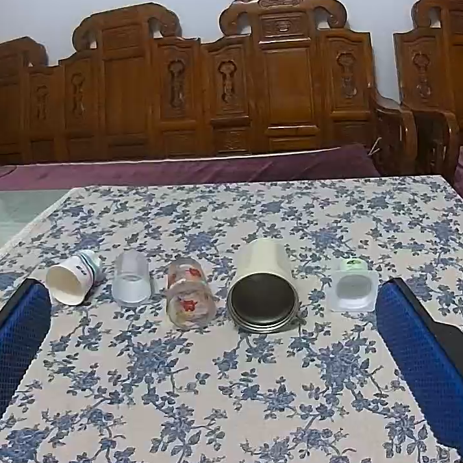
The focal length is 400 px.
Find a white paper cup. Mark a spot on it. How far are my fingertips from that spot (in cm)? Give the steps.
Where the fingertips would meet: at (217, 282), depth ~ 12.9 cm
White paper cup: at (70, 280), depth ~ 56.8 cm
Forward = object depth - fingertip depth = 56.8 - 12.9 = 43.9 cm
Right of the fingertips ~ -22.1 cm
Down from the fingertips ~ 12.9 cm
Distance = sqrt(forward**2 + right**2 + down**2) = sqrt(43.9**2 + (-22.1)**2 + 12.9**2) = 50.8 cm
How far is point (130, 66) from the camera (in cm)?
171.6
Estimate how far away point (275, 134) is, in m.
1.596
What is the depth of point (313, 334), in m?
0.469
